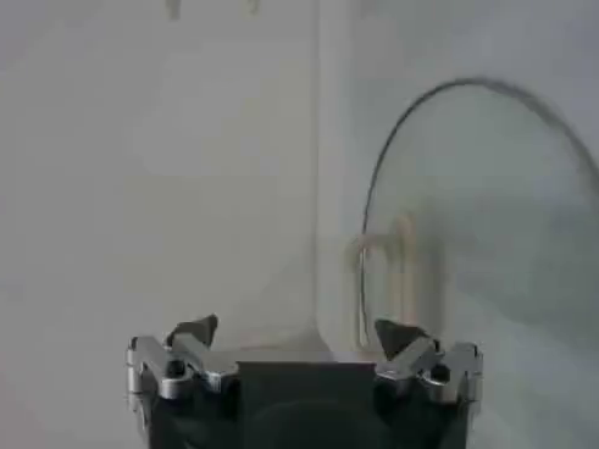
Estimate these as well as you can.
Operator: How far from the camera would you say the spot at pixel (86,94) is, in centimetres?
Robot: Approximately 56.7 centimetres.
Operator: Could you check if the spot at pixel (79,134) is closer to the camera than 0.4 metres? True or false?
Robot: False
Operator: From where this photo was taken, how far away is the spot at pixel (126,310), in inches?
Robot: It's about 24.6 inches away.
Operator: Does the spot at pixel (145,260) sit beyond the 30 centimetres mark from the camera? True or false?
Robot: True
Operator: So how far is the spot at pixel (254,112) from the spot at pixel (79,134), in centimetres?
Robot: Somewhere around 25.8 centimetres.
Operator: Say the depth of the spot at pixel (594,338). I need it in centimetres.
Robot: About 16.8 centimetres from the camera.
